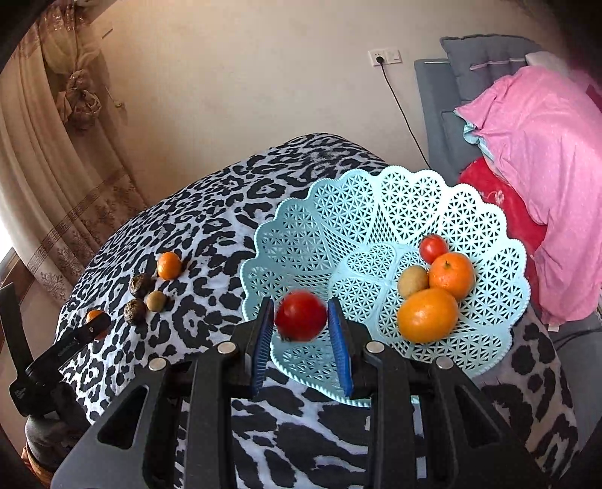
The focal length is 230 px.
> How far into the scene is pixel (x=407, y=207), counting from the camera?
21.7 cm.
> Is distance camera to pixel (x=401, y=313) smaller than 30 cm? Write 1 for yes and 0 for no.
1
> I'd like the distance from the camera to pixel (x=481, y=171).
77.0 cm.
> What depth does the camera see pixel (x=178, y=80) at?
81.0 cm.
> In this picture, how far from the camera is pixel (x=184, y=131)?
98.6 cm.
